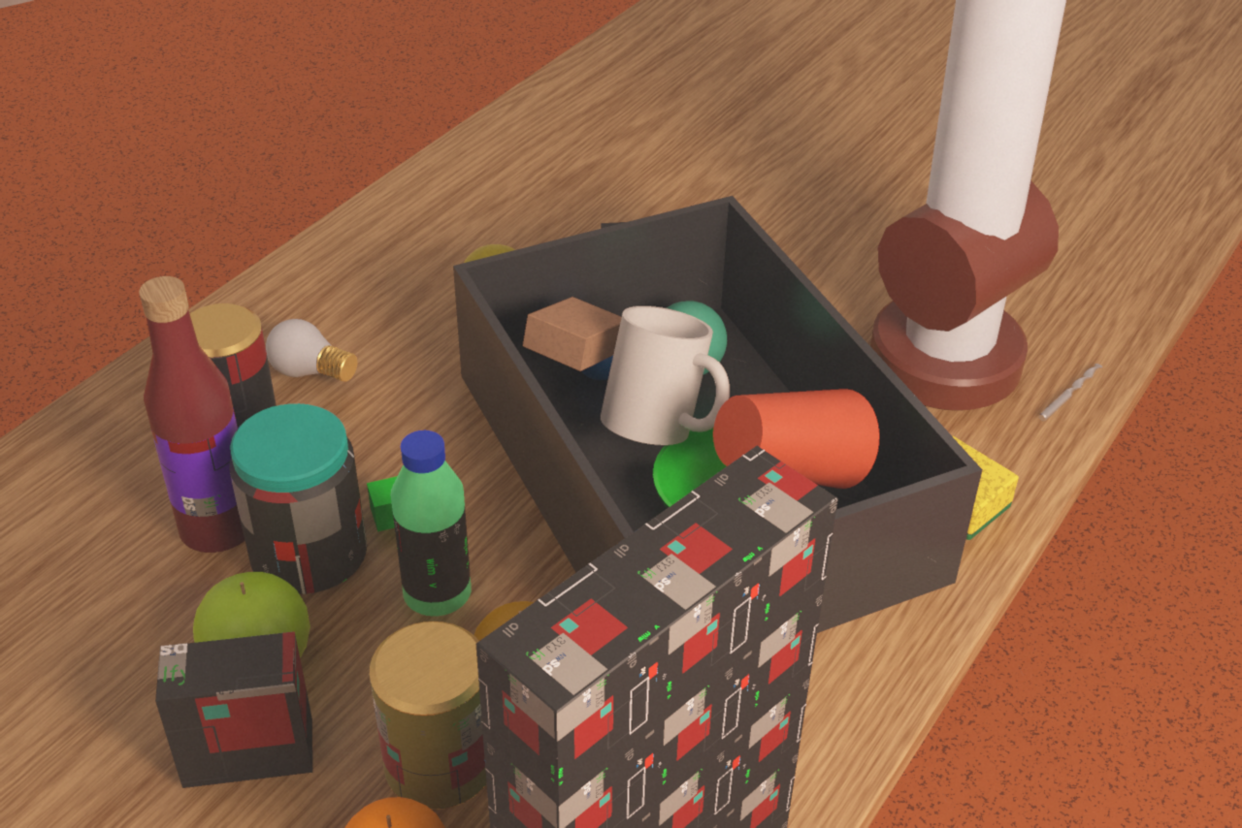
Distance of the box @ (235, 709) relative to the cup @ (802, 432)? 0.43 m
Let me know the depth of the bottle @ (430, 527). 1.06 m
distance from camera to the cup @ (802, 432)? 1.08 m
Of the jar @ (299, 496) and point (228, 268), which has the smaller depth? The jar @ (299, 496)
Estimate depth: the box @ (235, 709). 0.96 m
Say whether point (994, 69) is located less than 2 m from the camera that shot this. Return a boolean. True
Which is farther out, point (81, 289) or point (690, 241)? Point (81, 289)
Is point (1019, 780) less than 0.9 m from the camera? Return a boolean. False
